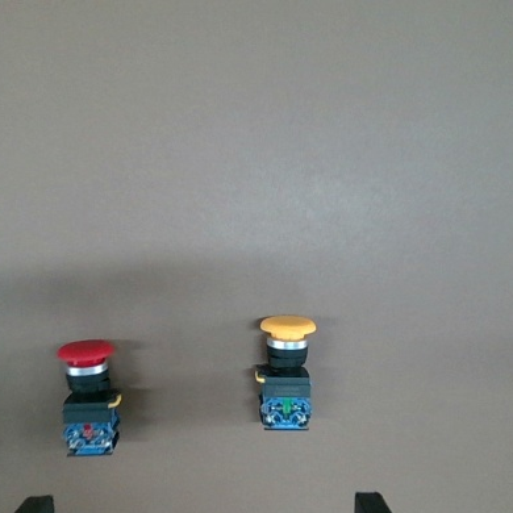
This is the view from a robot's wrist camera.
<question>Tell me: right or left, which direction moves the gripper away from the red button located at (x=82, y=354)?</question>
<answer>right</answer>
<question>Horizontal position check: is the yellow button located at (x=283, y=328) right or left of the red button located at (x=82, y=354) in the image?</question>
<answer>right</answer>
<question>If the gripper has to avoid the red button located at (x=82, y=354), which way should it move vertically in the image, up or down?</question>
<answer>down</answer>
